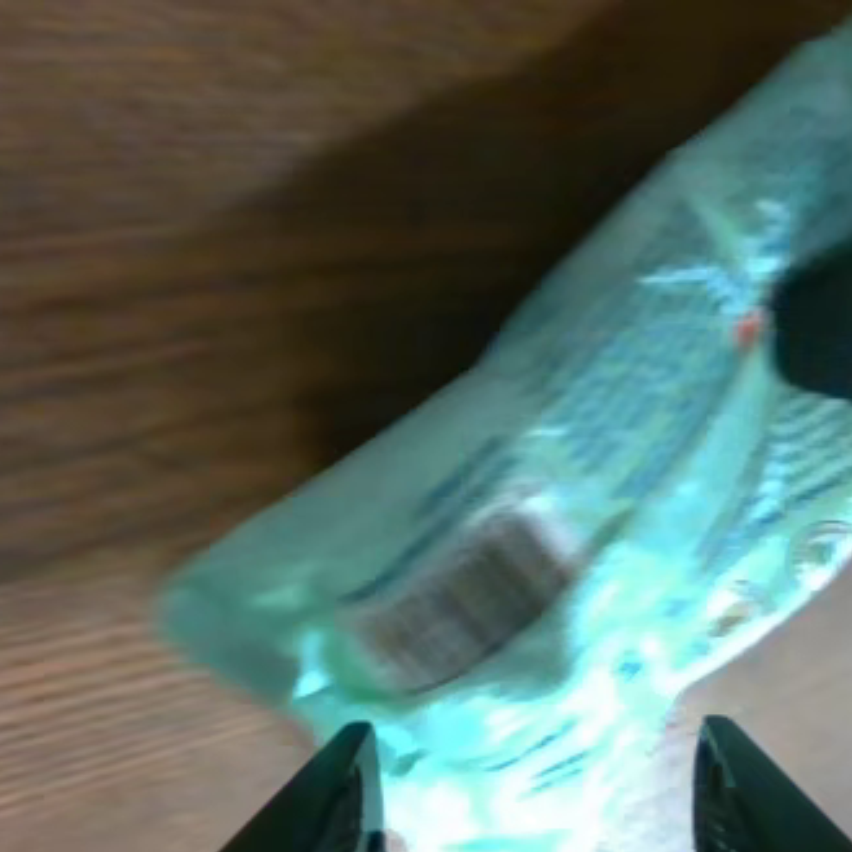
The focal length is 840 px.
### How far ahead of the fingertips is the small striped label, measured along the gripper's pointing direction? Tell me briefly.
The small striped label is 0.015 m ahead.

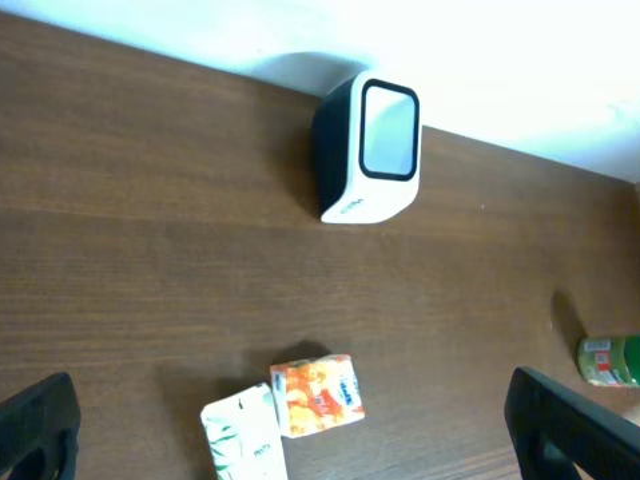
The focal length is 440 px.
### How far ahead of the fingertips is the orange Kleenex pack, measured along the gripper's pointing direction? Tell me briefly.
The orange Kleenex pack is 0.187 m ahead.

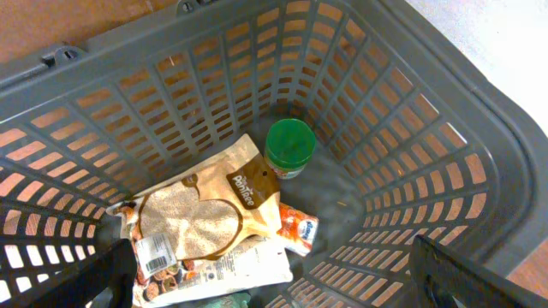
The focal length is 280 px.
### How far ahead of the fingertips is the orange packet, measured along the gripper's pointing direction? Tell me briefly.
The orange packet is 0.227 m ahead.

